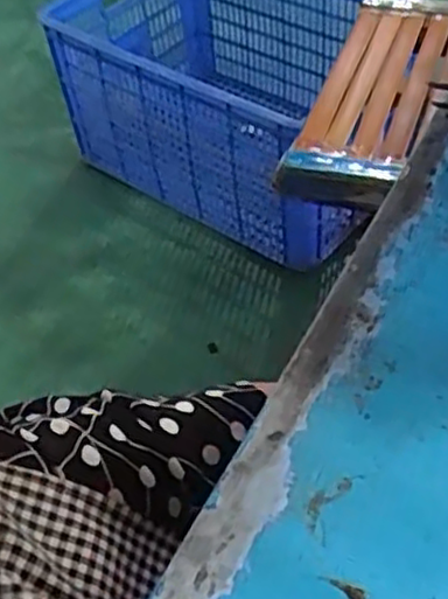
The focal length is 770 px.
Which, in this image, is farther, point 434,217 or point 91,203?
point 91,203

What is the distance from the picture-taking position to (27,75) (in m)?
1.677

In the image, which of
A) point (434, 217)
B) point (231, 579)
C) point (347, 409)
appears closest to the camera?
point (231, 579)

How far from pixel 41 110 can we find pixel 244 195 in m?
0.547

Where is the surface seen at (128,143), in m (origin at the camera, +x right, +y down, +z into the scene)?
(-0.167, -0.274, 1.367)

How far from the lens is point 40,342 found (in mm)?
1270

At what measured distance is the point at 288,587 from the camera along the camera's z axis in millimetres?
233

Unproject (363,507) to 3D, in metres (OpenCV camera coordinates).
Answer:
(0.046, 0.068, 0.250)

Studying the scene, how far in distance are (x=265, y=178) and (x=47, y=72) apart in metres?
0.682

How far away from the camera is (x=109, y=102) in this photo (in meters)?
1.324

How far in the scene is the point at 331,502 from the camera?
0.252 metres

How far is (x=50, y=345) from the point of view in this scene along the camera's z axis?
1268 millimetres

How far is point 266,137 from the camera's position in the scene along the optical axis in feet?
3.655

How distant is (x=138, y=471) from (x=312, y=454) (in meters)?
0.264

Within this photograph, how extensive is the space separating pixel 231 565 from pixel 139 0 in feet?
4.640

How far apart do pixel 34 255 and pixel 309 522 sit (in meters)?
1.167

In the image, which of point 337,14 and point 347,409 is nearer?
point 347,409

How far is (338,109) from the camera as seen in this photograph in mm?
1087

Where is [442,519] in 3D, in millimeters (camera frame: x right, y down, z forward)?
(70, 71, 245)

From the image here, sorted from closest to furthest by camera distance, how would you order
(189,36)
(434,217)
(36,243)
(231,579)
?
1. (231,579)
2. (434,217)
3. (36,243)
4. (189,36)

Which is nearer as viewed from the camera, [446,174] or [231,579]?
[231,579]

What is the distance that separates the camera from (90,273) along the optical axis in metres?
1.323

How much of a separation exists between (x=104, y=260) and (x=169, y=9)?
22.26 inches
